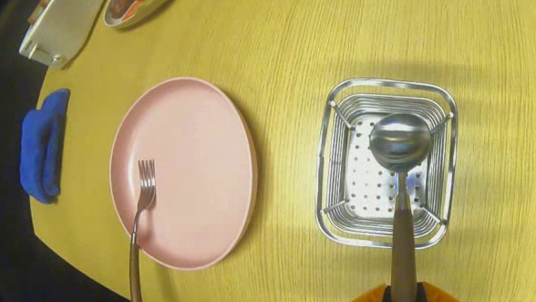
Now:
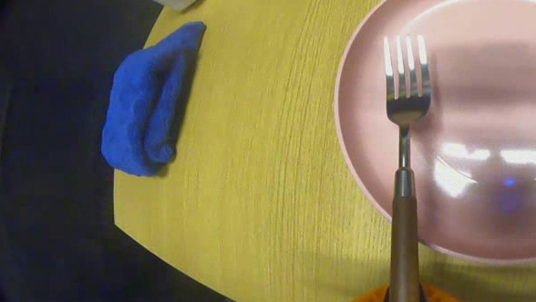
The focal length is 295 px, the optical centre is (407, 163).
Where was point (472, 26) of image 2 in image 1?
[159, 126]
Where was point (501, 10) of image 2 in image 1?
[173, 113]
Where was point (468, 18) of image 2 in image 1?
[158, 121]
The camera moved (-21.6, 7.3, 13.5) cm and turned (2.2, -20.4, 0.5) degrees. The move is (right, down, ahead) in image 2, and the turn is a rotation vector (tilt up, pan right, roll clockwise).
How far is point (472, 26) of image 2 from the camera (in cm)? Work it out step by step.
Match in image 1: (159, 126)
Lens distortion: too large to triangulate
Depth ≈ 17.4 cm
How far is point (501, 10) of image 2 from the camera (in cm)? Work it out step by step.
Match in image 1: (173, 113)
Lens distortion: too large to triangulate
Depth ≈ 17.0 cm
